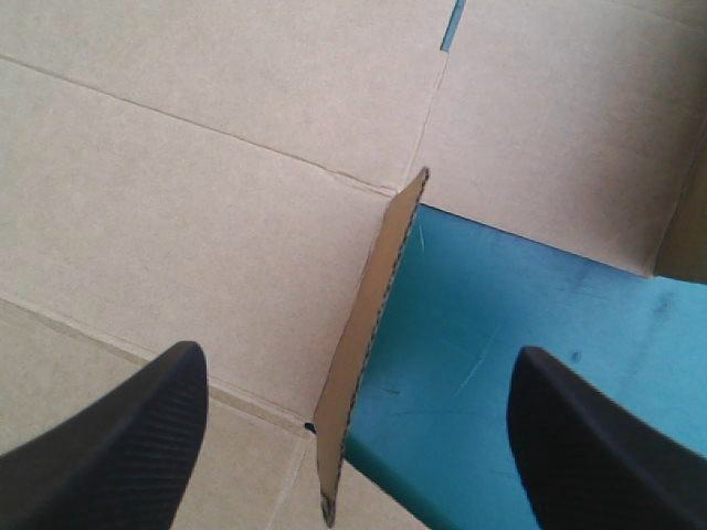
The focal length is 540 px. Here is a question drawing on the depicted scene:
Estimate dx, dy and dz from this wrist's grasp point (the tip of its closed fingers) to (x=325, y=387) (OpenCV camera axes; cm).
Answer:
(-1.2, 2.9, 10.4)

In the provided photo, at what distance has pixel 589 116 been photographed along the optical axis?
0.700 ft

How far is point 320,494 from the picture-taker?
0.209 metres

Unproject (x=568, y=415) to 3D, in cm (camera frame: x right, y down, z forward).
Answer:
(3.7, 3.0, 9.3)

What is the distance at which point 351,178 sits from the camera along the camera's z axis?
8.98 inches

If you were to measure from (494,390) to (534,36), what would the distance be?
0.462ft

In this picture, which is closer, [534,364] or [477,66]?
[534,364]

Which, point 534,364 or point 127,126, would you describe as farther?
point 127,126

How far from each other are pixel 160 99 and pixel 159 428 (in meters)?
0.181

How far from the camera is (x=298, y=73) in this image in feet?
0.760

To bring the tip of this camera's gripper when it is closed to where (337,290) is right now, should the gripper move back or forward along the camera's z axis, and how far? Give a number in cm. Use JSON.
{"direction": "forward", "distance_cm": 10.6}

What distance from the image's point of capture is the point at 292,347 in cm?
23.1

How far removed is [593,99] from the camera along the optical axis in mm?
213

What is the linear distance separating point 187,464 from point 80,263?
0.167 meters

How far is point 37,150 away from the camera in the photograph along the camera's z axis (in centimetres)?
25.2

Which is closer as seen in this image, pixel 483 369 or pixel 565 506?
pixel 565 506

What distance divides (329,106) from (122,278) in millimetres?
119

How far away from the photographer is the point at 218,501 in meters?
0.235

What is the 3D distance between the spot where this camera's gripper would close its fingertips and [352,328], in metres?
0.090

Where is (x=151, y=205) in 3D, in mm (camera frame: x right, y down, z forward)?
(-88, -15, 242)

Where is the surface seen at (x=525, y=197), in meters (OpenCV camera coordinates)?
(0.069, -0.017, 0.217)

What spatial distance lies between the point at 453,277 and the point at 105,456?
16.5 cm

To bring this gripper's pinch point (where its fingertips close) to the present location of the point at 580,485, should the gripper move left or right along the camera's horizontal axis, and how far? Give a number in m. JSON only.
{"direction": "right", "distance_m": 0.036}

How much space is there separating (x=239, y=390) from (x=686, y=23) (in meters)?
0.229

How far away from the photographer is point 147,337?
0.792 feet
